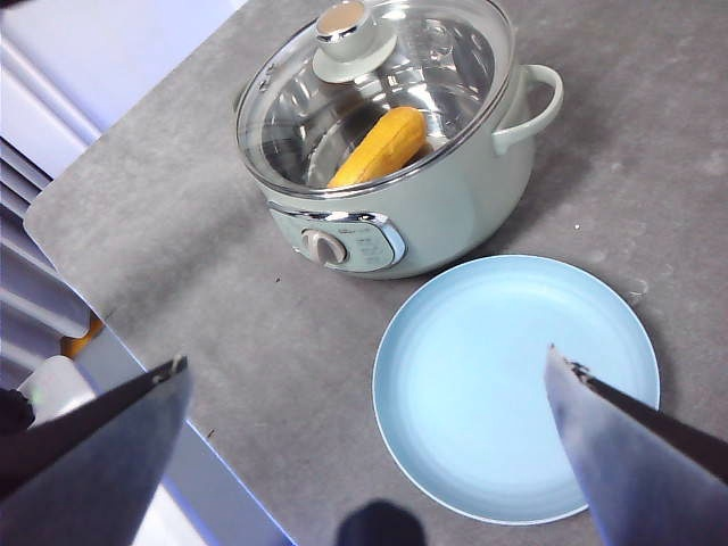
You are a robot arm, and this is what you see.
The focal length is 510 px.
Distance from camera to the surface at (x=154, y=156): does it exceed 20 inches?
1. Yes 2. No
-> 1
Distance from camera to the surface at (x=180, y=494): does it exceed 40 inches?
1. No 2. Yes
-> 1
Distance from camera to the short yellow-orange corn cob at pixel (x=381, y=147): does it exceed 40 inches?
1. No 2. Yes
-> 1
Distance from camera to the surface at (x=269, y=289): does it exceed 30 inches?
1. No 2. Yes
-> 1
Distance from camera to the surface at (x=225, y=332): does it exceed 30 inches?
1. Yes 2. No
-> 2
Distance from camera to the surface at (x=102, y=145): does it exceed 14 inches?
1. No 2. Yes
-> 2
